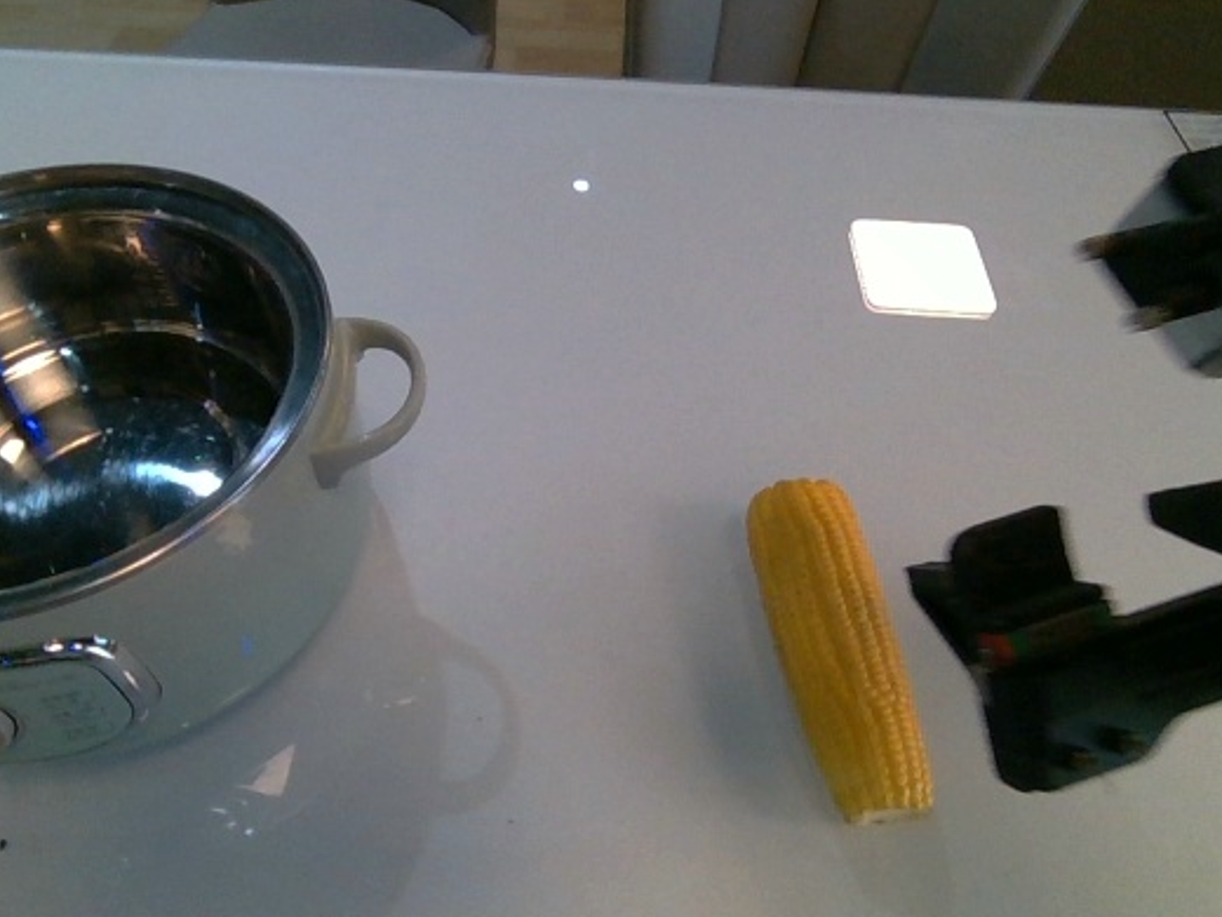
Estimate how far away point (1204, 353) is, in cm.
20.6
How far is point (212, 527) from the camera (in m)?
0.314
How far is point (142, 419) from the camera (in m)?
0.483
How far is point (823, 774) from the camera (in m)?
0.383
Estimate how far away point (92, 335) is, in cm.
43.7
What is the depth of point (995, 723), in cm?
22.0
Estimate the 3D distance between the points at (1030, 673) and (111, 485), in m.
0.373
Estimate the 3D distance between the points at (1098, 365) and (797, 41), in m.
1.057
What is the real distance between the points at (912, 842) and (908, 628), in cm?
22.3
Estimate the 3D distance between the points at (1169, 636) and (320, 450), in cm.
26.8
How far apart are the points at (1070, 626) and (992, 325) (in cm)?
7.5
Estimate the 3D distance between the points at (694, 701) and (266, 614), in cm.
20.8
